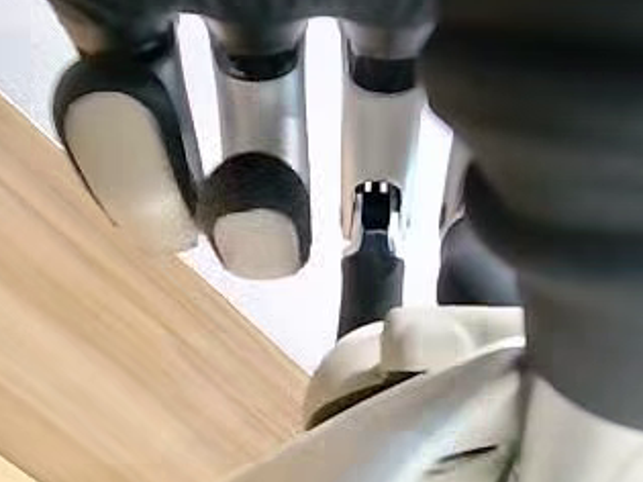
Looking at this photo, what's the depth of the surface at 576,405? ~6.1 centimetres
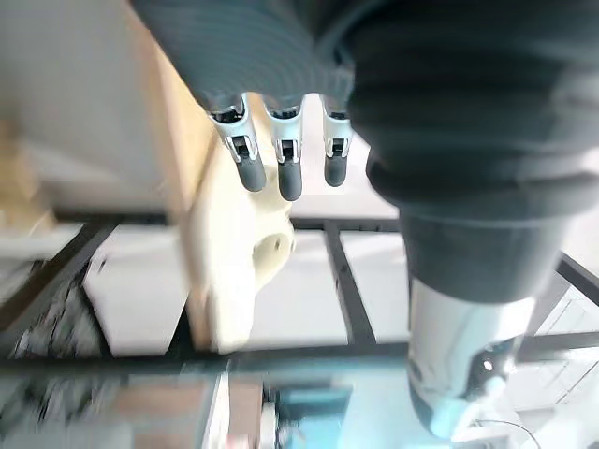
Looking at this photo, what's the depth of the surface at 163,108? ~14.5 centimetres
